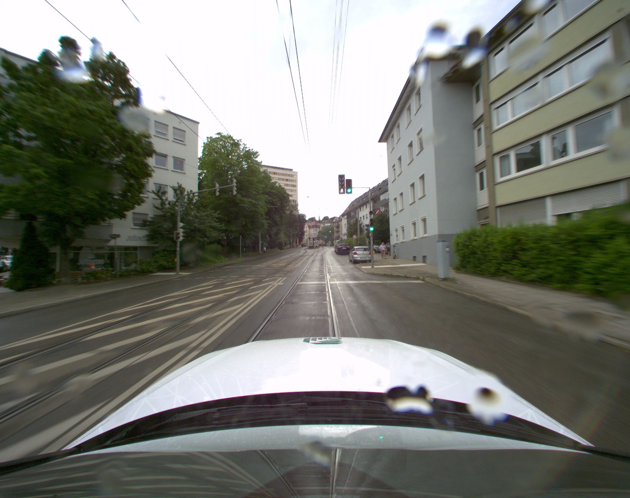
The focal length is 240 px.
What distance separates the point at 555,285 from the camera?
717 cm

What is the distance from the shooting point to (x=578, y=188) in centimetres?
930

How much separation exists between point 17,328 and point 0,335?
725mm

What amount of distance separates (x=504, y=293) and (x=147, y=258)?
2441 centimetres

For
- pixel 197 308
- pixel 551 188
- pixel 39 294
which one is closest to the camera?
pixel 197 308

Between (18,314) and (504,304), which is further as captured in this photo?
(18,314)

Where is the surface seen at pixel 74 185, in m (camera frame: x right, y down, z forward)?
(-14.32, -3.55, 13.76)

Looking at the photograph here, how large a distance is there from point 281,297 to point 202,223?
1661 cm

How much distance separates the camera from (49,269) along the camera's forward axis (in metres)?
14.1

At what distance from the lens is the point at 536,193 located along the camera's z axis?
10.6 metres

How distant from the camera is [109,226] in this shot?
18.3m

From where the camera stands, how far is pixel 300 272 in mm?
15081

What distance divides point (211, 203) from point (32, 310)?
1029 inches

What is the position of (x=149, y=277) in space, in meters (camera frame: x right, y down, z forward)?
(-11.63, 2.02, 16.12)

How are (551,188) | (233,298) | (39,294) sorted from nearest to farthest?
1. (233,298)
2. (551,188)
3. (39,294)

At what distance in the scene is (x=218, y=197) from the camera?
16.8m

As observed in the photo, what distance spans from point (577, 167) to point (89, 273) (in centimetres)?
2925

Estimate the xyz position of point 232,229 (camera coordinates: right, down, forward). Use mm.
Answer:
(-11804, -2395, 32169)

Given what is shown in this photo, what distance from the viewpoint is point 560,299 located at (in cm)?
613

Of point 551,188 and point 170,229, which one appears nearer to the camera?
point 551,188

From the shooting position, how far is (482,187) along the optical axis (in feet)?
48.2

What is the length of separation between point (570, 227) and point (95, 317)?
13.7 meters
